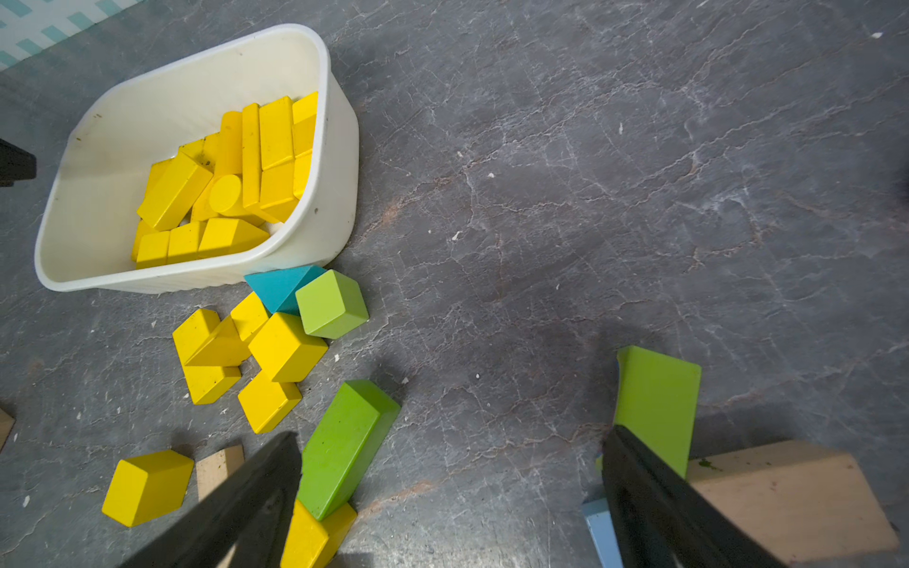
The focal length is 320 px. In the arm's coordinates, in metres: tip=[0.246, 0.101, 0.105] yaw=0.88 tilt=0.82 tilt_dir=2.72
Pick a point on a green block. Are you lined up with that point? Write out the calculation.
Green block: pixel (342, 446)
Spot straight below the gripper: (494, 424)
Error right in the picture ≈ -0.079 m
Error up in the picture ≈ -0.011 m
Picture right, in the arm's axes = (cos(yaw), sin(yaw)) = (cos(0.88), sin(0.88)) = (0.637, 0.771)
Picture up, in the arm's axes = (-sin(yaw), cos(yaw)) = (-0.771, 0.637)
Move = error right × picture right + error up × picture up = -0.079 × (0.637, 0.771) + (-0.011) × (-0.771, 0.637) = (-0.042, -0.068) m
Target = tip + move = (0.246, 0.101) + (-0.042, -0.068) = (0.204, 0.033) m
Distance to move = √((-0.042)² + (-0.068)²) = 0.080 m
Lined up (within 0.02 m)? 0.080 ≥ 0.02, so no
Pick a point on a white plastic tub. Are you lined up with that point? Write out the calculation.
White plastic tub: pixel (159, 111)
Spot straight below the gripper: (494, 424)
Error right in the picture ≈ -0.276 m
Error up in the picture ≈ 0.229 m
Picture right, in the arm's axes = (cos(yaw), sin(yaw)) = (cos(0.88), sin(0.88)) = (0.637, 0.771)
Picture up, in the arm's axes = (-sin(yaw), cos(yaw)) = (-0.771, 0.637)
Move = error right × picture right + error up × picture up = -0.276 × (0.637, 0.771) + 0.229 × (-0.771, 0.637) = (-0.352, -0.067) m
Target = tip + move = (0.246, 0.101) + (-0.352, -0.067) = (-0.106, 0.034) m
Distance to move = √((-0.352)² + (-0.067)²) = 0.358 m
Lined up (within 0.02 m)? 0.358 ≥ 0.02, so no
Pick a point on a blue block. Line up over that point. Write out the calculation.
Blue block: pixel (276, 285)
Spot straight below the gripper: (494, 424)
Error right in the picture ≈ -0.137 m
Error up in the picture ≈ 0.078 m
Picture right, in the arm's axes = (cos(yaw), sin(yaw)) = (cos(0.88), sin(0.88)) = (0.637, 0.771)
Picture up, in the arm's axes = (-sin(yaw), cos(yaw)) = (-0.771, 0.637)
Move = error right × picture right + error up × picture up = -0.137 × (0.637, 0.771) + 0.078 × (-0.771, 0.637) = (-0.147, -0.056) m
Target = tip + move = (0.246, 0.101) + (-0.147, -0.056) = (0.099, 0.045) m
Distance to move = √((-0.147)² + (-0.056)²) = 0.157 m
Lined up already (within 0.02 m)? 0.157 ≥ 0.02, so no
